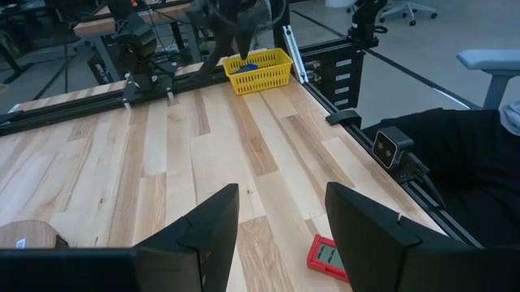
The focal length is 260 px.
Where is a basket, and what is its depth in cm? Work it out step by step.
Position in the image: (270, 76)
Opposite edges: (228, 77), (292, 63)
Span in pixels = √((292 - 228)² + (77 - 63)²) = 66 px
True span ≈ 15.0 cm
Distance = focal length · true span / span in pixels = 260 · 15.0 / 66 = 59.1 cm
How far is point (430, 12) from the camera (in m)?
3.73
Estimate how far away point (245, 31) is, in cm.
49.5
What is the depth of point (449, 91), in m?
2.12
